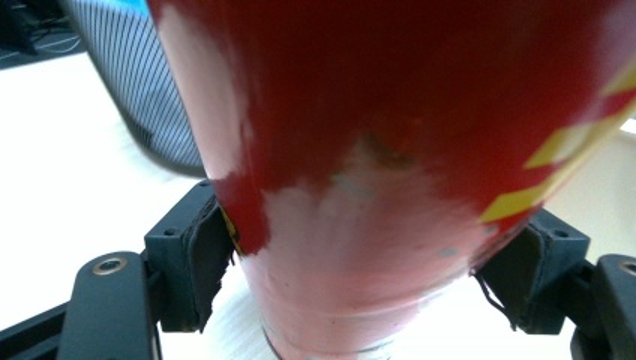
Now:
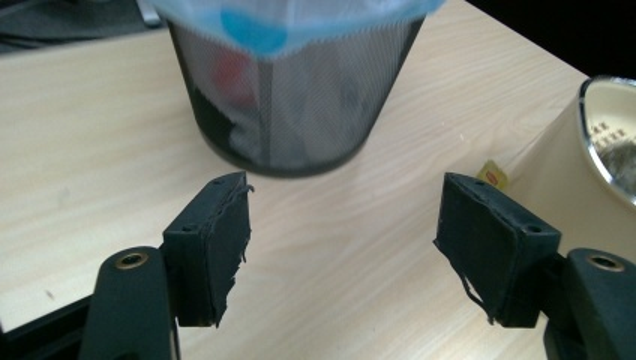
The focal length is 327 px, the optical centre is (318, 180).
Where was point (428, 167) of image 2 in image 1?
hidden
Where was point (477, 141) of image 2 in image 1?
hidden
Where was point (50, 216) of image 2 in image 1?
out of view
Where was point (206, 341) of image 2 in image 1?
out of view
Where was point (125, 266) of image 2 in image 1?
on the gripper
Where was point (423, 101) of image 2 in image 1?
hidden
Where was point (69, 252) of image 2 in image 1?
out of view
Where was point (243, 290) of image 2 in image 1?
hidden
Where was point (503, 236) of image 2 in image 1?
on the gripper
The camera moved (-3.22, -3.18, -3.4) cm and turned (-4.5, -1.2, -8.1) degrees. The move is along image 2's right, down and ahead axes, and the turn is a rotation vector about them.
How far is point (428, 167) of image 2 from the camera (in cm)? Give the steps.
Same point in image 1: hidden, so can't triangulate
Estimated depth ≈ 34.2 cm
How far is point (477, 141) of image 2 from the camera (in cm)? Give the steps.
Same point in image 1: hidden, so can't triangulate
Estimated depth ≈ 37.8 cm
